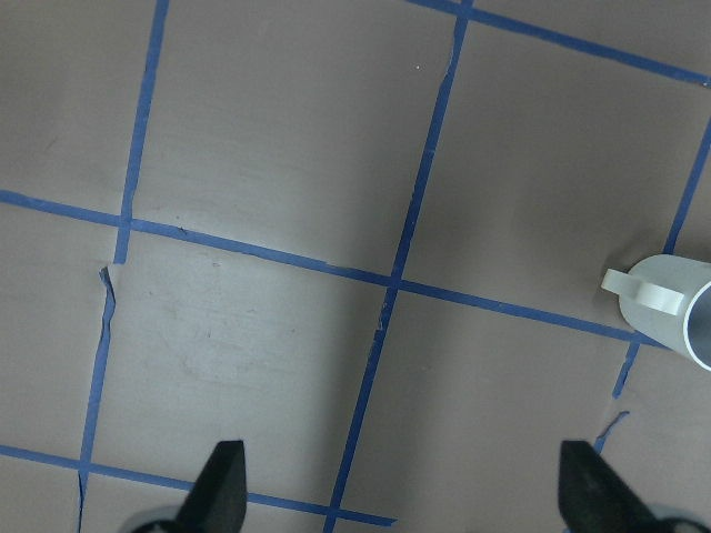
Operator: How far do I shift left or right to line up with the cup, in m?
Robot: right by 0.222
